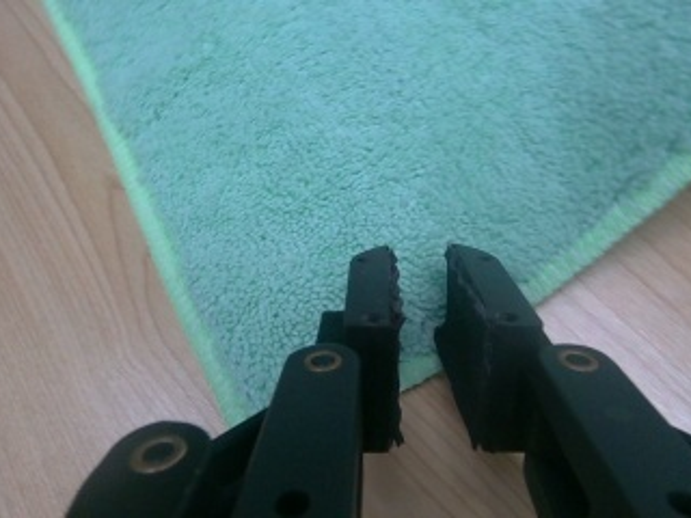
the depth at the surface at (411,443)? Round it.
10 cm
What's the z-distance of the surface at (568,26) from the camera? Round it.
12 cm
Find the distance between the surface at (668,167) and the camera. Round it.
9 cm
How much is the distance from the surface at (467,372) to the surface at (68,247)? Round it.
13 cm
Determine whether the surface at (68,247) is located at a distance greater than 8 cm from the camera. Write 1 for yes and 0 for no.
1
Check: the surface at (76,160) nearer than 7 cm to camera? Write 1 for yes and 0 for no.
0
